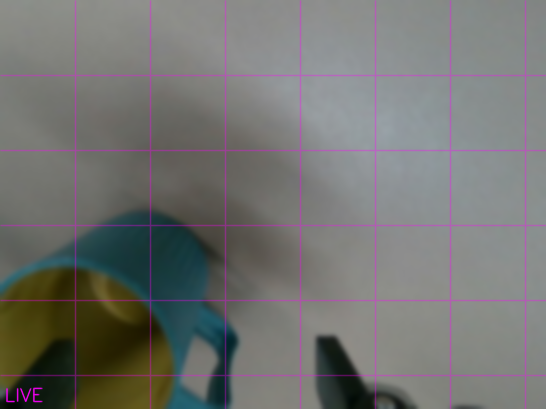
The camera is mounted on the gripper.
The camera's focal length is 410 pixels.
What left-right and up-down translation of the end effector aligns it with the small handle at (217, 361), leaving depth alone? Right 0.3 inches; down 2.0 inches
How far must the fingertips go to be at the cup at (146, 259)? Approx. 1.6 inches
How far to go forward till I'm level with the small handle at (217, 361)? Approx. 3.0 inches
